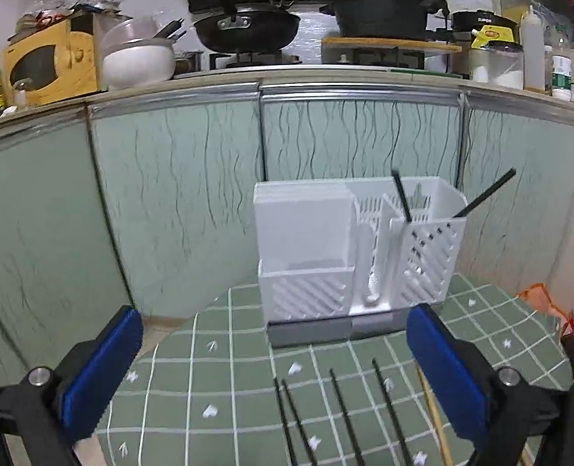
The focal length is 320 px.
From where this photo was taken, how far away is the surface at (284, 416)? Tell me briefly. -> Approximately 293 mm.
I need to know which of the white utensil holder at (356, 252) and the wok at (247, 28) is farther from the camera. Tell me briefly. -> The wok is deeper.
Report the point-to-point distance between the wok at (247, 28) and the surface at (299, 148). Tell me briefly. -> That's roughly 383 mm.
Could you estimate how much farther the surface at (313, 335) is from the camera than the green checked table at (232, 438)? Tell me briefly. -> Roughly 109 mm.
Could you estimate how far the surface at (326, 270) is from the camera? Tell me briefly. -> It's about 345 mm away.
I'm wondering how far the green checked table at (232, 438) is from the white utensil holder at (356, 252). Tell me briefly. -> Straight line: 235 mm.
